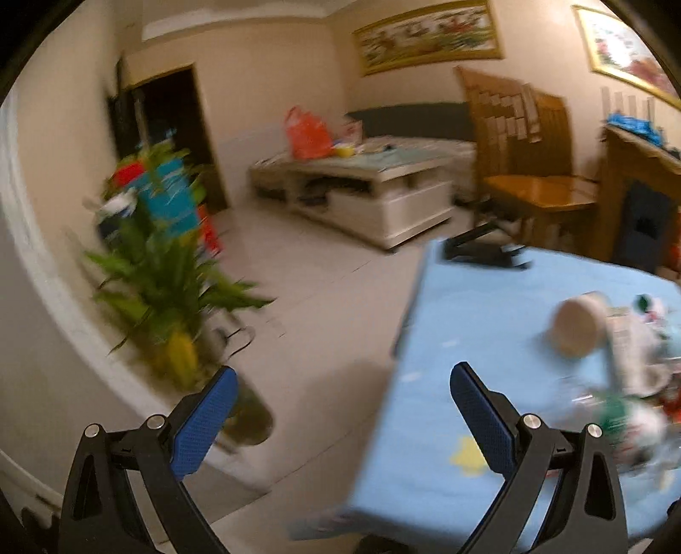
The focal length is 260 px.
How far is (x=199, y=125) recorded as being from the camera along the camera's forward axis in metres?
2.316

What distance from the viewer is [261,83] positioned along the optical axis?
2.330 m

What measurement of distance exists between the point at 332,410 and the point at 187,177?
76.1 cm

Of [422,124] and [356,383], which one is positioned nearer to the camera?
[356,383]

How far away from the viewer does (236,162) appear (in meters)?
2.651

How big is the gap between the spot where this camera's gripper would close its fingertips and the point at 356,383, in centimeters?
71.2

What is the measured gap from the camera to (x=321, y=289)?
49.45 inches

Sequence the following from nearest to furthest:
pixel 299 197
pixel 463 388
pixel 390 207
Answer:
pixel 463 388 < pixel 390 207 < pixel 299 197

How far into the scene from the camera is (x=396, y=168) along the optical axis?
118.5 centimetres

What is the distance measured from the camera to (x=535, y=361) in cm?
23.1

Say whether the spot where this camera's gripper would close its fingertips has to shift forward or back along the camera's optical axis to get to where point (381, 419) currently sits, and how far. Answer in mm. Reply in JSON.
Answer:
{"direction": "forward", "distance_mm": 88}

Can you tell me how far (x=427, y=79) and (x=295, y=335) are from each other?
2932 millimetres

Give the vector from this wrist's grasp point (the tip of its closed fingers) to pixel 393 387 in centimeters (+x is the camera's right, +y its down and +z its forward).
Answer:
(5.2, 5.7, 11.5)

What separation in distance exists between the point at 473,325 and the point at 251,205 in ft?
10.362

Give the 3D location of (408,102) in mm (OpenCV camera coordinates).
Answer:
(778, -2241, 2376)

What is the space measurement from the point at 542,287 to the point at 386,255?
3.766ft

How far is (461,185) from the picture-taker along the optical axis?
166.2 centimetres

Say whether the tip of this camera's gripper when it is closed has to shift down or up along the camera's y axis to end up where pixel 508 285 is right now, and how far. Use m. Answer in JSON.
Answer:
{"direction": "up", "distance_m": 0.049}

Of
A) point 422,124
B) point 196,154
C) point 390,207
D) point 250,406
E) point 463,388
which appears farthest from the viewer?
point 196,154

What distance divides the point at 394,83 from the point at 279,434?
3494 millimetres

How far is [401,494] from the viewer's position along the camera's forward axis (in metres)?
0.155

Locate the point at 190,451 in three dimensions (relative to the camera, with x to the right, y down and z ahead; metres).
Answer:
(-0.048, 0.050, 0.062)

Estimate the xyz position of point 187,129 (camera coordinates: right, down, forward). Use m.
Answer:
(-1.863, -1.982, 2.270)

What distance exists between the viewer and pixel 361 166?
125.1cm

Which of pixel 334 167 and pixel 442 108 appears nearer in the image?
pixel 334 167

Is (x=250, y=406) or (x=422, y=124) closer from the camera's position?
(x=250, y=406)

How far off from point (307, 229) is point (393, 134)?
1711 mm
